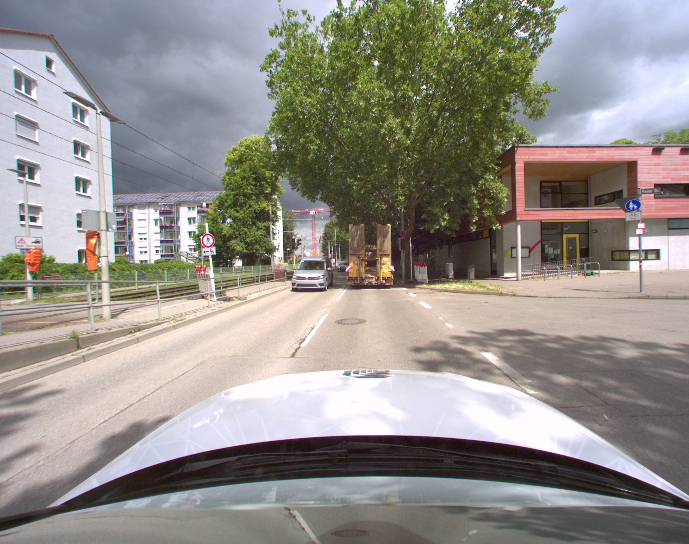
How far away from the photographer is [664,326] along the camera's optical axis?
5.54 meters

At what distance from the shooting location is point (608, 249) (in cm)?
1840

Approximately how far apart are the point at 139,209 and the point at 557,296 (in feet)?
235

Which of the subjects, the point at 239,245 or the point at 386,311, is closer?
the point at 386,311

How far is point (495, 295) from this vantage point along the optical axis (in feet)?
36.8

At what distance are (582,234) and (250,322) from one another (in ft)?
80.4

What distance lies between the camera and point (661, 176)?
1608 cm

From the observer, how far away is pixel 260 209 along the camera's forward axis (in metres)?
40.1

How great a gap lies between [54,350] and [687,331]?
11.0 metres

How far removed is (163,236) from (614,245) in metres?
68.4

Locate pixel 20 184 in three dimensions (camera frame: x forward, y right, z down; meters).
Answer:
(19.48, -20.42, -5.53)

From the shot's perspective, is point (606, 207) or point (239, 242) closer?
point (606, 207)

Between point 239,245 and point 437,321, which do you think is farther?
point 239,245

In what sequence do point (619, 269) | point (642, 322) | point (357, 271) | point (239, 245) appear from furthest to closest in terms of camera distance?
point (239, 245) → point (619, 269) → point (357, 271) → point (642, 322)

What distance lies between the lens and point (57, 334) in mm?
5354

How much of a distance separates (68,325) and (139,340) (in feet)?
7.69

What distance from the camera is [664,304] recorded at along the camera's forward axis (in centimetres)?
776

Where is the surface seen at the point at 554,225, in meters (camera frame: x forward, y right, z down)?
(22.29, 17.10, -3.72)

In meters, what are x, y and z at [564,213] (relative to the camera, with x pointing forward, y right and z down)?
(16.15, 13.07, -3.41)

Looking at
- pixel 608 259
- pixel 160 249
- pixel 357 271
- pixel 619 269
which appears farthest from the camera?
pixel 160 249

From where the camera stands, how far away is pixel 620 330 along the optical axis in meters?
5.47

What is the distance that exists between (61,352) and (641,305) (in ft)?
43.0

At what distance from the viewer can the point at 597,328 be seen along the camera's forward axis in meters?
5.64
